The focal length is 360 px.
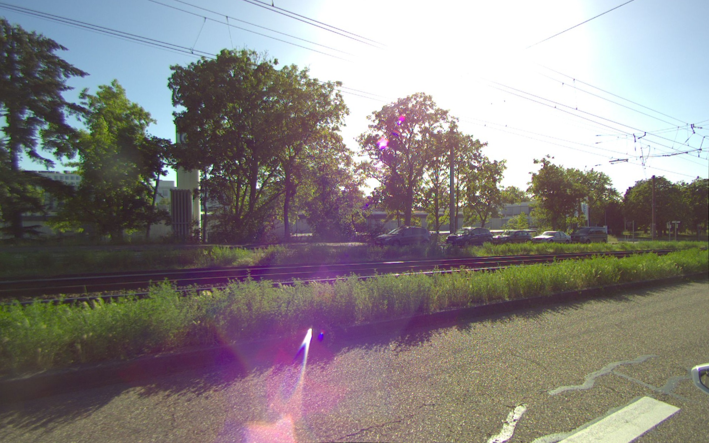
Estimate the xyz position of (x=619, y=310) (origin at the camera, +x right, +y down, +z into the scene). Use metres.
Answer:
(4.52, 1.42, 6.27)

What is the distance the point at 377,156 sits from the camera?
3394 cm

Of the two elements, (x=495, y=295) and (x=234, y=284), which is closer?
(x=495, y=295)

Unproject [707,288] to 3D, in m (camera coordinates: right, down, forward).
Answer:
(8.41, 1.49, 8.72)

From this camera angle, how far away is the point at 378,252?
49.6 feet

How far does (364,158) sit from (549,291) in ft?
92.2

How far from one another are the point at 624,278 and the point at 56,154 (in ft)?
128

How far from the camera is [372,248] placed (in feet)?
48.6

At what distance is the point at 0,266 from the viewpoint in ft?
28.9

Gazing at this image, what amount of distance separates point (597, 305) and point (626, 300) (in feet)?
3.60

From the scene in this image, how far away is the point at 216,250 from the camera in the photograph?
39.0 feet

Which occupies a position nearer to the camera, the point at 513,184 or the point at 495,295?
the point at 495,295

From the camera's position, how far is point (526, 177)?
1874 inches

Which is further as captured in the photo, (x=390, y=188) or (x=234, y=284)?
(x=390, y=188)

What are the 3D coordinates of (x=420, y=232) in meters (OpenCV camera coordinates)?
(4.53, 0.57, 26.09)

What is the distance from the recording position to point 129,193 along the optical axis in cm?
2232

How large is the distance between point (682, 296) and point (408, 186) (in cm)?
2586

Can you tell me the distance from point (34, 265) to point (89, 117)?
2575 centimetres

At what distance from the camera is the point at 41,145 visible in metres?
30.5

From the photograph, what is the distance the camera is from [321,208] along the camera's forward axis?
31.7 meters

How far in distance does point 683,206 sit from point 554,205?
2143 inches

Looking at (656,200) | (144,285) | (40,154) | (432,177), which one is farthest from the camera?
(656,200)

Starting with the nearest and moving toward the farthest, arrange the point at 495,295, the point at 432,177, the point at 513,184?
the point at 495,295 → the point at 432,177 → the point at 513,184
